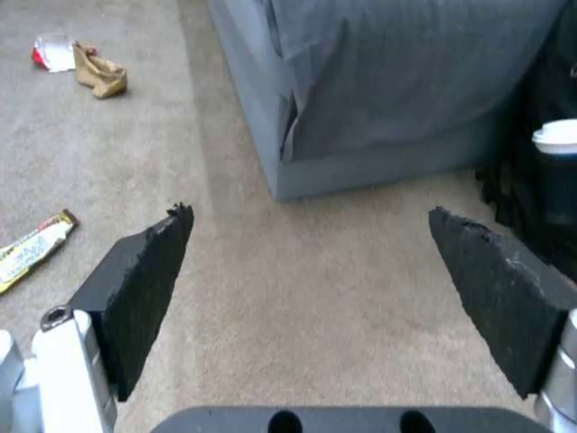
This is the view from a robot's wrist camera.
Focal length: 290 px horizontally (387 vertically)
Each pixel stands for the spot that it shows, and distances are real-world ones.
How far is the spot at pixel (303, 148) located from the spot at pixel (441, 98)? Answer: about 263 millimetres
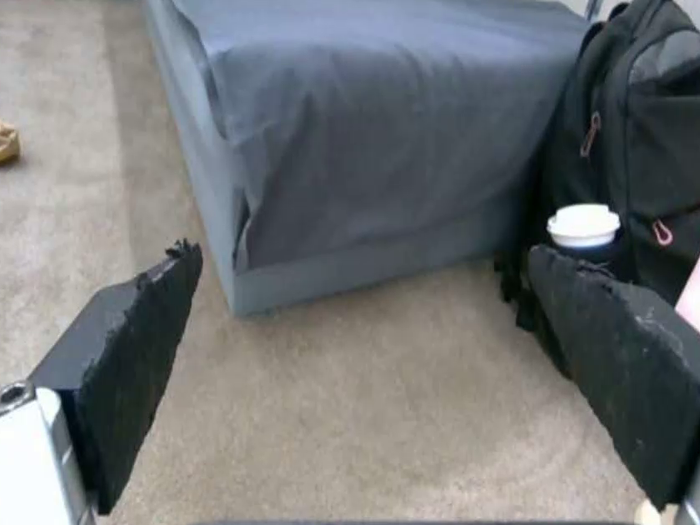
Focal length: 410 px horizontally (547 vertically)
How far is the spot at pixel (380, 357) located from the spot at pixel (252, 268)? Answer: about 221 millimetres
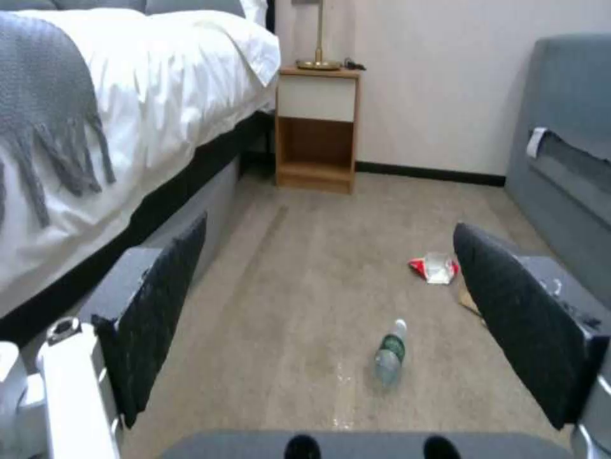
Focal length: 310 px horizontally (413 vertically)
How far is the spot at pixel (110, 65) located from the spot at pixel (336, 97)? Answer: about 1040 millimetres
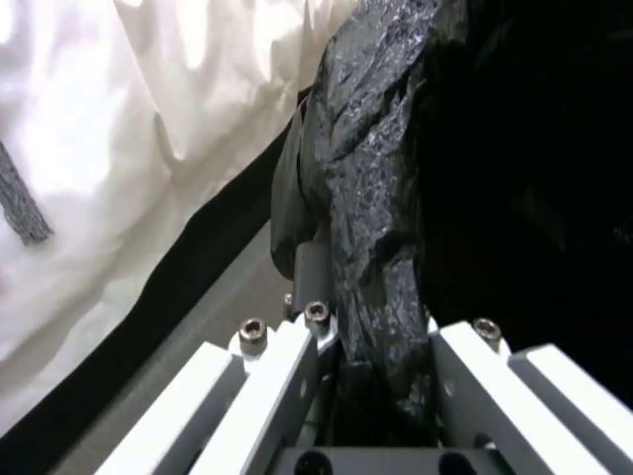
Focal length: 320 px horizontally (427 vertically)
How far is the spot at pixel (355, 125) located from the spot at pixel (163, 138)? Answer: about 232 millimetres
